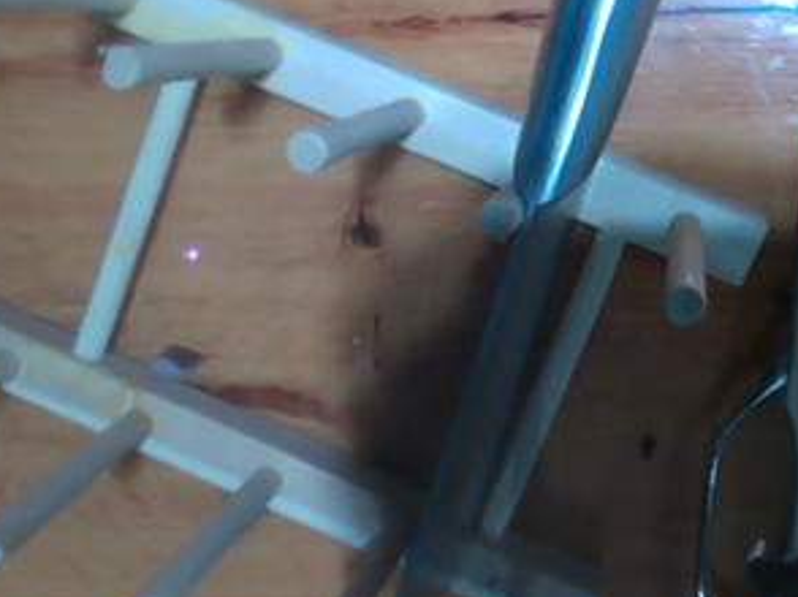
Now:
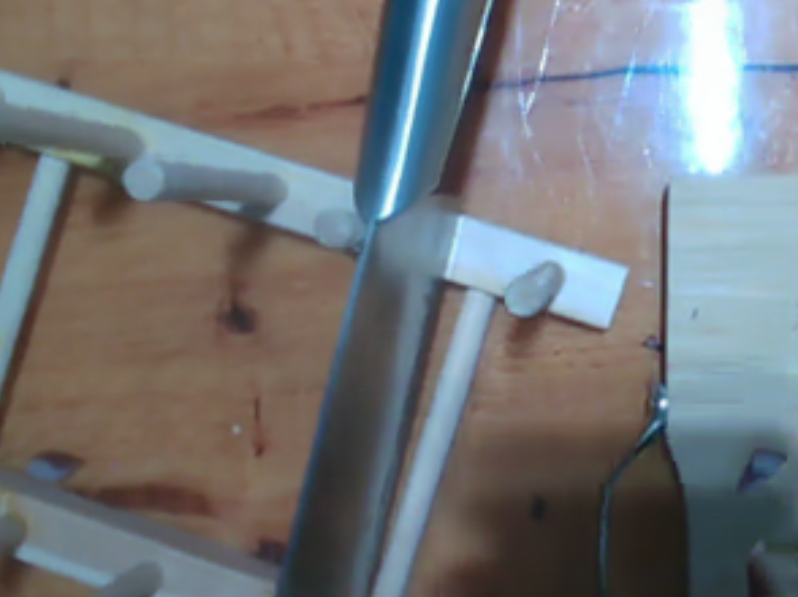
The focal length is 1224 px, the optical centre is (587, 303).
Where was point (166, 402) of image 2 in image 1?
[287, 309]
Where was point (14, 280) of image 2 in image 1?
[143, 178]
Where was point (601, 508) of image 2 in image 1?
[709, 452]
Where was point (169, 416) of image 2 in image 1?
[289, 322]
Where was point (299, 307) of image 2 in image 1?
[424, 227]
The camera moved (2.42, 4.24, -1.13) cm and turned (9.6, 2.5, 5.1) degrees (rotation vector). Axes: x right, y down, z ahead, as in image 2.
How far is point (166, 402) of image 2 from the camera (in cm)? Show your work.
Same point in image 1: (287, 309)
Lens distortion: small
With the camera's turn undone = (287, 309) rotated by (-9.6, -2.5, -5.1) degrees = (235, 547)
Disparity in y = 547 − 402 = 145 px
Pixels from centre = 547 − 303 = 244 px
Depth = (focal length × move down − pixels from centre × move ahead) ÷ disparity = (1224 × 4.24 − 244 × (-1.13)) ÷ 145 = (5189.76 − (-275.72)) ÷ 145 = 5465.48 ÷ 145 = 37.7 cm
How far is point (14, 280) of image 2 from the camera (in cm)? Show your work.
Same point in image 1: (143, 178)
Lens distortion: small
With the camera's turn undone = (143, 178) rotated by (-9.6, -2.5, -5.1) degrees = (81, 426)
Disparity in y = 426 − 280 = 146 px
Pixels from centre = 426 − 303 = 123 px
Depth = (focal length × move down − pixels from centre × move ahead) ÷ disparity = (1224 × 4.24 − 123 × (-1.13)) ÷ 146 = (5189.76 − (-138.99)) ÷ 146 = 5328.75 ÷ 146 = 36.5 cm
